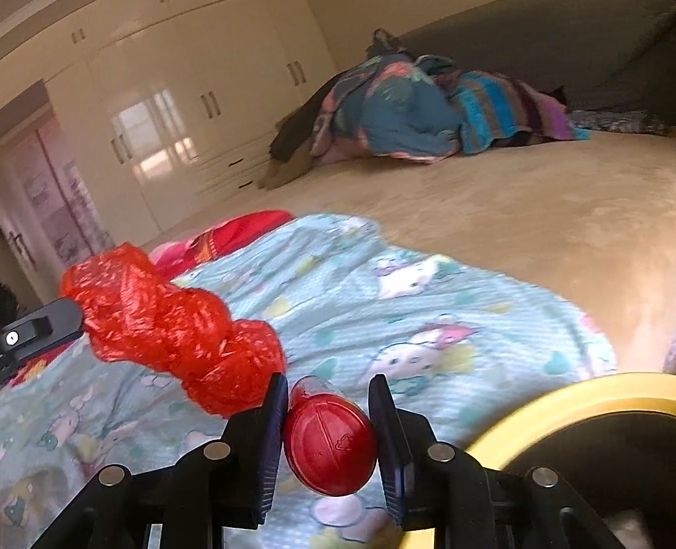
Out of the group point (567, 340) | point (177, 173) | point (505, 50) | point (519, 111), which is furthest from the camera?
point (177, 173)

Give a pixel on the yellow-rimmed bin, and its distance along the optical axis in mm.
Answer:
(617, 389), 171 mm

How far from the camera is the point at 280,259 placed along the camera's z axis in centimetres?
59.5

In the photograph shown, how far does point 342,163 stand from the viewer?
152.0 cm

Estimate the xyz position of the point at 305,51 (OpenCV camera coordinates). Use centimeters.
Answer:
(-27.3, -200.9, 268.0)

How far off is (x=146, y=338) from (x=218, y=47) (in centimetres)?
306.8

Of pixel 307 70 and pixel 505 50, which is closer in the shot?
pixel 505 50

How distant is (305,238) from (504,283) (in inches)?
14.87

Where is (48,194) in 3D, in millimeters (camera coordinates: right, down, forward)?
(-2910, -874, 2587)

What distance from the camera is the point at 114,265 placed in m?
0.154

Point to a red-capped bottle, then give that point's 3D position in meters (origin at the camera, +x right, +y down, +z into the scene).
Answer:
[329,446], at (-0.002, 0.049, 0.092)

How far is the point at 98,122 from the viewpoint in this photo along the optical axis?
82.37 inches

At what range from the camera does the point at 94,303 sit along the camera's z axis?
0.140 metres

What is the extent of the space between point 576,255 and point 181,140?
2.814 m

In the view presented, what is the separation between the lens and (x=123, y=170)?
231.3 cm

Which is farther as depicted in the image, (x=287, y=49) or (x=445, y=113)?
(x=287, y=49)

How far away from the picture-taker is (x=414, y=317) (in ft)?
1.092

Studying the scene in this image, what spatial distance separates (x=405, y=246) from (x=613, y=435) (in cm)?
43.3

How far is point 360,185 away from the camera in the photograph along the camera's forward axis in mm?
1052
